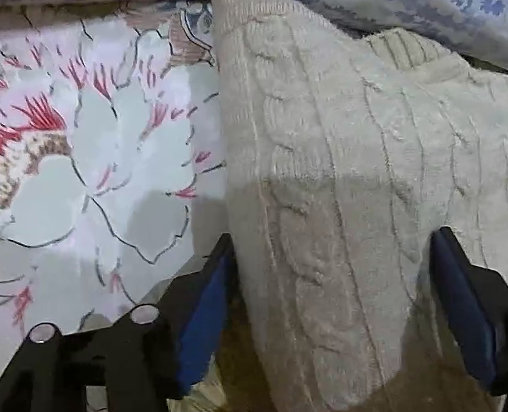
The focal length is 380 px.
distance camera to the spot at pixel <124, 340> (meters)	0.076
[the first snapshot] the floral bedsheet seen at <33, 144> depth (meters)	0.119
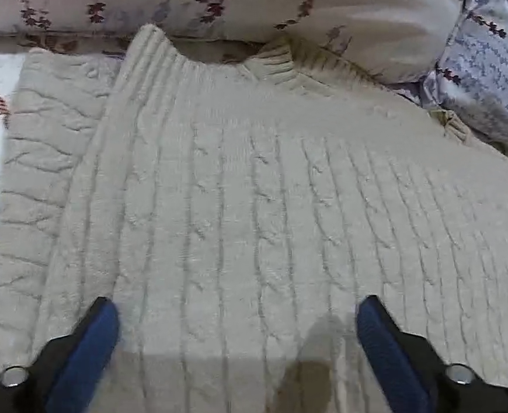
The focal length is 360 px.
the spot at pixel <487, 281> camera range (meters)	0.168
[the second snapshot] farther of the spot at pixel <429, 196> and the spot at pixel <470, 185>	spot at pixel <470, 185>
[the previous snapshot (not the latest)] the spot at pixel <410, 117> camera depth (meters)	0.110
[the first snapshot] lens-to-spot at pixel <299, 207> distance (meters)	0.101
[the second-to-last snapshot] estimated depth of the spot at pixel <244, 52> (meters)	0.115
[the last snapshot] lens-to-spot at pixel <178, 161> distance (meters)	0.143
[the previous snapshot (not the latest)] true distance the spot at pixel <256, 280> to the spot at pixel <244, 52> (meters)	0.072
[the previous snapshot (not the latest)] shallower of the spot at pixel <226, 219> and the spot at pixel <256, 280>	spot at pixel <256, 280>
